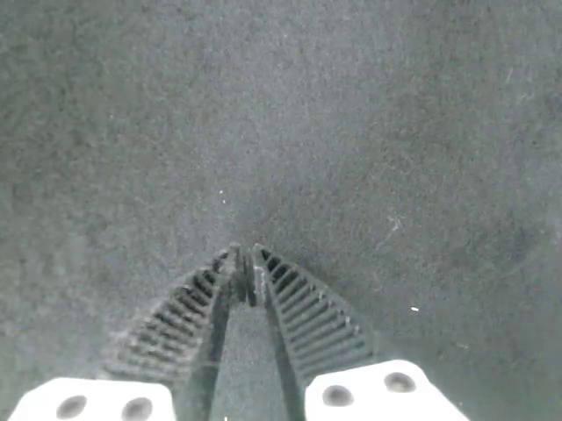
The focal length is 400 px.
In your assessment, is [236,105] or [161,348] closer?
[161,348]

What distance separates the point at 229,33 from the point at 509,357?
5.78 inches

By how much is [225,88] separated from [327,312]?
7.6 cm

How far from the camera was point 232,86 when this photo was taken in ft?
0.42

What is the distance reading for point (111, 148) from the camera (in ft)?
0.41

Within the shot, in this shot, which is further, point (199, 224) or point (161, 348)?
point (199, 224)

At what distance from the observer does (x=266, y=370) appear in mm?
134

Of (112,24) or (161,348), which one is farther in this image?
(112,24)

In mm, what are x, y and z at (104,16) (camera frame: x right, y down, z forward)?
(-53, -58, 123)

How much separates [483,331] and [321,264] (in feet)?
0.20

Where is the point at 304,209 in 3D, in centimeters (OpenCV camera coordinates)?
(0.9, 0.2, 13.2)

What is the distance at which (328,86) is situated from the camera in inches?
5.15

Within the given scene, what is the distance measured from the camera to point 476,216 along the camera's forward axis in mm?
138

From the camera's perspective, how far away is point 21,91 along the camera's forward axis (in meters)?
0.12

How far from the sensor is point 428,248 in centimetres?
13.7

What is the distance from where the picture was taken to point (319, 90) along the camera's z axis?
0.428 feet

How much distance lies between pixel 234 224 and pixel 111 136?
0.05 metres

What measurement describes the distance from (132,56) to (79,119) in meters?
0.03

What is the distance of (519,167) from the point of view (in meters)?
0.14

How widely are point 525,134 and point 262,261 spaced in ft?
0.33

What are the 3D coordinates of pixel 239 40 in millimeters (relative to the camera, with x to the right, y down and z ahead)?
(-12, -52, 127)
